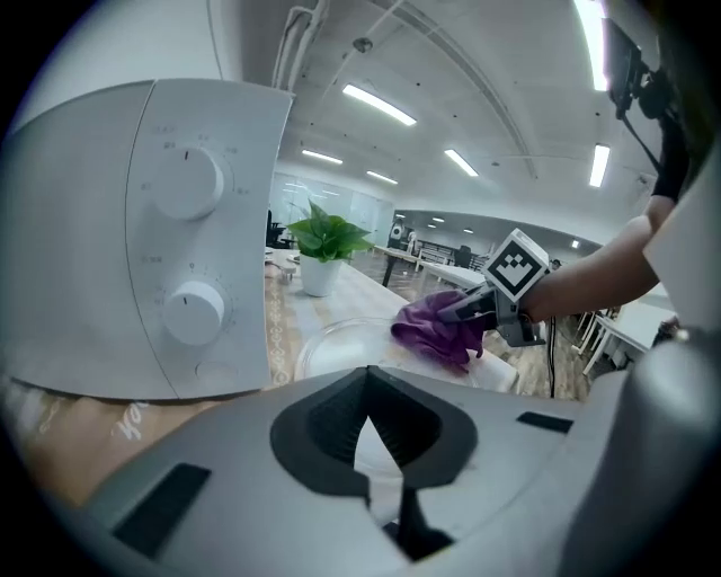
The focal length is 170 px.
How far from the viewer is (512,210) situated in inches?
130.74

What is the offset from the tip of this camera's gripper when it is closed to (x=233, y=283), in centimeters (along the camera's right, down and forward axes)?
(-9.7, -5.4, -0.9)

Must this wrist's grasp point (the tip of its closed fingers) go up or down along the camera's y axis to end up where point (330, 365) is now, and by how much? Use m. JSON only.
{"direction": "down", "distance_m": 0.054}

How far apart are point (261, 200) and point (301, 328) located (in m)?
0.227

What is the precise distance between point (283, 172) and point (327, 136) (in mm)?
1739

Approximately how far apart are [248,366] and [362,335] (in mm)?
196

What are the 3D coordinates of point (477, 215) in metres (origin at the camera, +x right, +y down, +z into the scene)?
(3.201, -1.927, 4.067)

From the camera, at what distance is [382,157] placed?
4940mm

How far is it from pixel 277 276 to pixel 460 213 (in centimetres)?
537.9

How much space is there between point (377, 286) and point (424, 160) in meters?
5.795

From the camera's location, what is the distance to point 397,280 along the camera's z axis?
3.806m

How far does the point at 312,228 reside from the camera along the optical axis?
335mm

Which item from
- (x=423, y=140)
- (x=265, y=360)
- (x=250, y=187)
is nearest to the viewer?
(x=250, y=187)

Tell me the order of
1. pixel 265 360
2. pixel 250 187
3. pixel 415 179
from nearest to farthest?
1. pixel 250 187
2. pixel 265 360
3. pixel 415 179

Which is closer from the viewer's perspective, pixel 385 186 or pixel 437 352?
pixel 437 352

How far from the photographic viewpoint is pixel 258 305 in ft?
0.383

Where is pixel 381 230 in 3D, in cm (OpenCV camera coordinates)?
(67.6, -196.8, 601.3)

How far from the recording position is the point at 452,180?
4219mm

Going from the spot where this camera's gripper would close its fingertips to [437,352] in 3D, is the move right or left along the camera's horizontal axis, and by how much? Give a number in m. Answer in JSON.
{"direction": "right", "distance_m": 0.119}

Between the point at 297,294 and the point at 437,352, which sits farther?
the point at 297,294

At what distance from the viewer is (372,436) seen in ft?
0.428

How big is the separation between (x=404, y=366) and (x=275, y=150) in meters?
0.280

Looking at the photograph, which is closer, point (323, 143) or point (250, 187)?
point (250, 187)

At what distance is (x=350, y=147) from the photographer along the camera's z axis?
4558 mm

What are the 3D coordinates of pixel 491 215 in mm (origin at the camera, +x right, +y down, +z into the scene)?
(3460, -1846, 3755)

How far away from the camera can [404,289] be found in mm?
3250

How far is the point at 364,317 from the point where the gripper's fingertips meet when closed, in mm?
251
